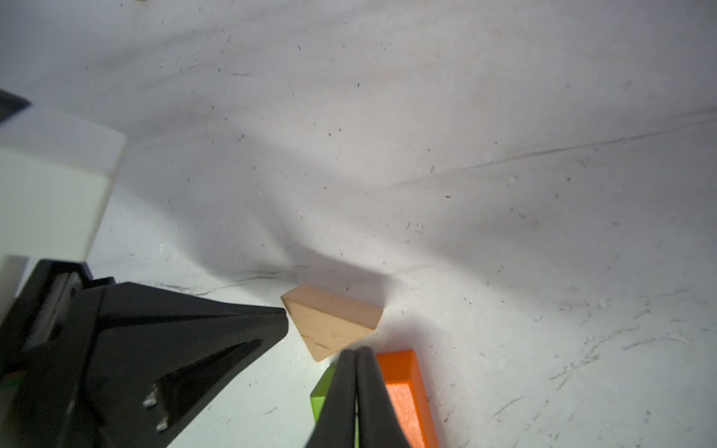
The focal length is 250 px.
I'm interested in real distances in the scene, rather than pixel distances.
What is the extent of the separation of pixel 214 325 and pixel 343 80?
0.487 feet

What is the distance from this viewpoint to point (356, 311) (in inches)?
5.82

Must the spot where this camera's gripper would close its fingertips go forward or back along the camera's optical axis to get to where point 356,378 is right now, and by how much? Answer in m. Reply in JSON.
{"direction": "back", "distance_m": 0.017}

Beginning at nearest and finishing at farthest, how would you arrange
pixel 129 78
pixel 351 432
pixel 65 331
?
pixel 351 432 → pixel 65 331 → pixel 129 78

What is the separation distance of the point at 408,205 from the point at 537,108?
0.081m

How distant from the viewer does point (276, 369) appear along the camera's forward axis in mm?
182

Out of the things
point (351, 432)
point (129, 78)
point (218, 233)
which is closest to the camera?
point (351, 432)

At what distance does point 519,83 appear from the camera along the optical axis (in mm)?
134

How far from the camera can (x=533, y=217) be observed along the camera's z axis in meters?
0.134

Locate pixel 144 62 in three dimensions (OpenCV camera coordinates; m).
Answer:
(-0.177, -0.123, 0.212)

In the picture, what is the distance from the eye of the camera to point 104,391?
0.085 metres

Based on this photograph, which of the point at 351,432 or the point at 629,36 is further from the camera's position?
the point at 629,36

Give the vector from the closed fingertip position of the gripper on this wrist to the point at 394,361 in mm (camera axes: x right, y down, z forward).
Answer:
(23, 27, 50)

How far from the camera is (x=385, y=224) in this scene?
0.512ft

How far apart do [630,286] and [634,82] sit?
92 mm

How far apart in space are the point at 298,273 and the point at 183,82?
0.169 meters

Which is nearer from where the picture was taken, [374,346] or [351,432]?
[351,432]

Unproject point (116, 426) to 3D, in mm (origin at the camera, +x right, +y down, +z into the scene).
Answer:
(-89, 72, 93)

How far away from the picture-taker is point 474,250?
14.2 centimetres

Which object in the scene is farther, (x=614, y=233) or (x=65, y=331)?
(x=614, y=233)

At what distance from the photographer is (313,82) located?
6.59 inches

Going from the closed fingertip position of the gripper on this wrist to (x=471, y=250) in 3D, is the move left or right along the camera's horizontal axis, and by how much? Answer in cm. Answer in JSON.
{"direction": "right", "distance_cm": 6.6}

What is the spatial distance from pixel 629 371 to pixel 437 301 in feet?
0.307

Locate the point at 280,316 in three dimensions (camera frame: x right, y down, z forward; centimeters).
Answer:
(-4.1, 5.1, 14.1)

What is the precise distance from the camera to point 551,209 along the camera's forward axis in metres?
0.131

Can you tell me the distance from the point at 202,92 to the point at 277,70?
67 millimetres

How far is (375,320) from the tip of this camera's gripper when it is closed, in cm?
4.8
